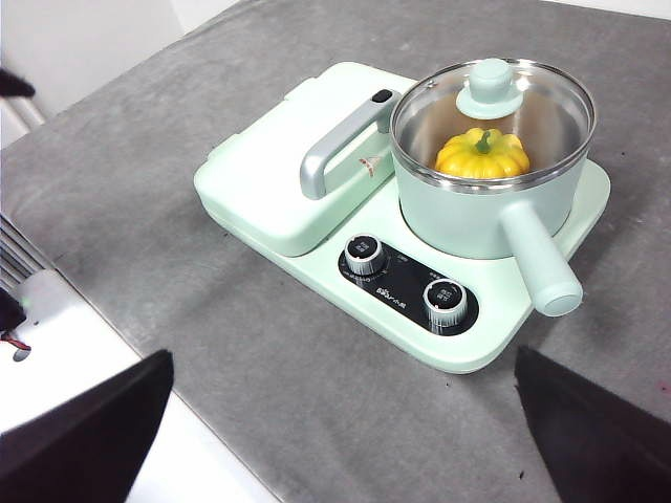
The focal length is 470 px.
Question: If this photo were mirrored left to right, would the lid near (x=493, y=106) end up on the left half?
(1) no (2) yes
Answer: 2

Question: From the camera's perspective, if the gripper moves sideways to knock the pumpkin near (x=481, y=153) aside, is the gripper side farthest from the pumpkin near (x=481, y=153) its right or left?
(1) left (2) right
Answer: 1

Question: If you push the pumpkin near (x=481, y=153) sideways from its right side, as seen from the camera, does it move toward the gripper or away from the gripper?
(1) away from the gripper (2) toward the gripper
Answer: 2

